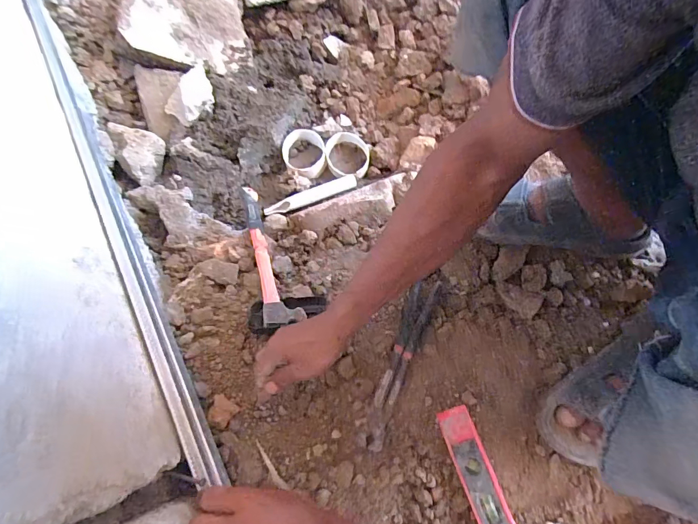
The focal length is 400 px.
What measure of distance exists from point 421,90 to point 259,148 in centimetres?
34.7

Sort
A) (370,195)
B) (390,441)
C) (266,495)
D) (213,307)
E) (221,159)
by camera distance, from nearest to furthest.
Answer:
(266,495) → (390,441) → (213,307) → (370,195) → (221,159)

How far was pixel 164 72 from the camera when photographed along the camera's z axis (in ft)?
2.63

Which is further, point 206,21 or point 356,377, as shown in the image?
point 206,21

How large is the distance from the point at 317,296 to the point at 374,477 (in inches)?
9.58

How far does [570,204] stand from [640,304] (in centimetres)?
17.1

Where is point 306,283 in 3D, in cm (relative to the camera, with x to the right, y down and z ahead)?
(-6.5, 3.3, 60.8)

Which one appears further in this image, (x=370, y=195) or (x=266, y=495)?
(x=370, y=195)

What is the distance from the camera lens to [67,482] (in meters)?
0.26

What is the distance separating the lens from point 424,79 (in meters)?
0.80

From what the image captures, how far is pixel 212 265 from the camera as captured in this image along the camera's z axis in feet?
1.92

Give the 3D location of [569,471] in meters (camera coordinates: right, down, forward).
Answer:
(0.272, 0.258, 0.487)

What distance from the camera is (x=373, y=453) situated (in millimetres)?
483

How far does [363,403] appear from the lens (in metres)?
0.51

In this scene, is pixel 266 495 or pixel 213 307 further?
pixel 213 307

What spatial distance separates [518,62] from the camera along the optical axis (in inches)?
11.24

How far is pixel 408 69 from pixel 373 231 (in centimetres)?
39.4

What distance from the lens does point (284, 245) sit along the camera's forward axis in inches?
25.49

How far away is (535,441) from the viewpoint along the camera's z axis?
0.50 metres

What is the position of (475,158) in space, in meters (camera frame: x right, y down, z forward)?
(0.112, -0.092, 0.354)

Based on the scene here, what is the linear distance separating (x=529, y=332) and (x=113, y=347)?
1.681 feet

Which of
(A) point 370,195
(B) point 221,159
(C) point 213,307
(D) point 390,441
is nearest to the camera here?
(D) point 390,441
